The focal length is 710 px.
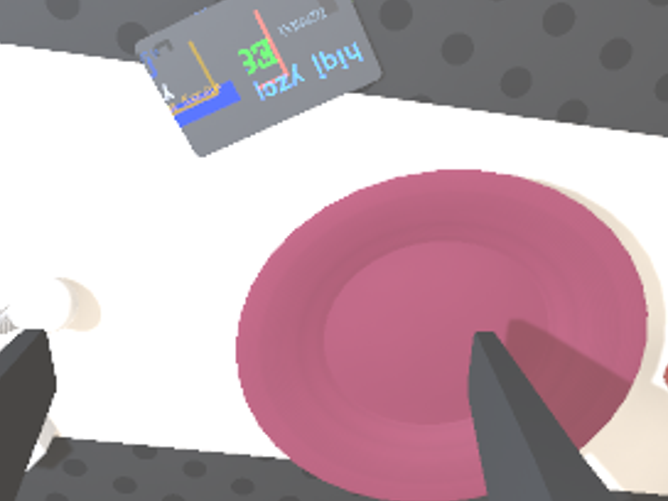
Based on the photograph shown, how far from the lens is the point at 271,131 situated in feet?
0.974

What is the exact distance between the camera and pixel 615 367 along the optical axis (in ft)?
1.128

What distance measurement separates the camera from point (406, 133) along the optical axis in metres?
0.299

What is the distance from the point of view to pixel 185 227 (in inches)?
12.53

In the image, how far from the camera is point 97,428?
14.79 inches

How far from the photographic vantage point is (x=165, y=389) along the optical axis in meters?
0.364

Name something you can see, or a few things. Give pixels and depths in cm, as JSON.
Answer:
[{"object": "plate", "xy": [408, 315], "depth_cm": 34.0}, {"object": "bulb", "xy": [38, 308], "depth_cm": 30.8}, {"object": "card", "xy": [261, 55], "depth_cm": 28.0}]

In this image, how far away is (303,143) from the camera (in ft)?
0.984

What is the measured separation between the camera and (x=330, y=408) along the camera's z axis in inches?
14.25
